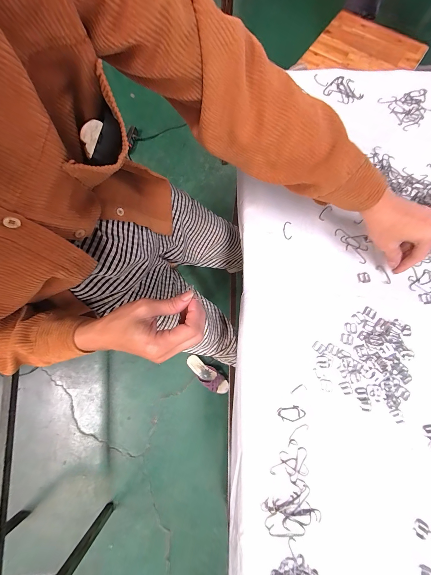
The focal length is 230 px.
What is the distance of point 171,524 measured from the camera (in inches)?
36.97

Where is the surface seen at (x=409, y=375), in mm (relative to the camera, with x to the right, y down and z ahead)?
(280, 127, 336)

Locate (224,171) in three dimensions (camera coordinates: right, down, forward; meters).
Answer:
(0.051, -0.687, 1.377)

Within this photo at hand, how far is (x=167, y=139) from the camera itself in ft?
4.887

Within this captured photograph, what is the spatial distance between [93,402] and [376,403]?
113.3cm

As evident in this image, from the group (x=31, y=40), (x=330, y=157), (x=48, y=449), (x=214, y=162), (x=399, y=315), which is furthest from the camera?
(x=214, y=162)

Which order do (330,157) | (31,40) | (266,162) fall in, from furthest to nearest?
(266,162) → (330,157) → (31,40)

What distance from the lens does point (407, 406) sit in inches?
12.88

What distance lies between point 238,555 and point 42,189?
0.475 meters

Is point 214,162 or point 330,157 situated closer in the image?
point 330,157

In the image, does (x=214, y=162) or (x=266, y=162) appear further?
(x=214, y=162)

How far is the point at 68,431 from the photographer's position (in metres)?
1.034

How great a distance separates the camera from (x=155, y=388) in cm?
107.9

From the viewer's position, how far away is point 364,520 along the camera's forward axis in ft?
0.974

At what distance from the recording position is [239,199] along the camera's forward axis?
41.7 centimetres

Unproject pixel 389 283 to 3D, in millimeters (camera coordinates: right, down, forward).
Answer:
(275, -6, 367)

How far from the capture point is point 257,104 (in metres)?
0.235

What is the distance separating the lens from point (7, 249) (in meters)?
0.202

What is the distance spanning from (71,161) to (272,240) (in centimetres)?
29.3

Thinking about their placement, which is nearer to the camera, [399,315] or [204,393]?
[399,315]

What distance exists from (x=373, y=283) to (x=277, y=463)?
30.0cm

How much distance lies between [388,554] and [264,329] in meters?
0.310

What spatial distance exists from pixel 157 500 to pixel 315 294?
113.3cm
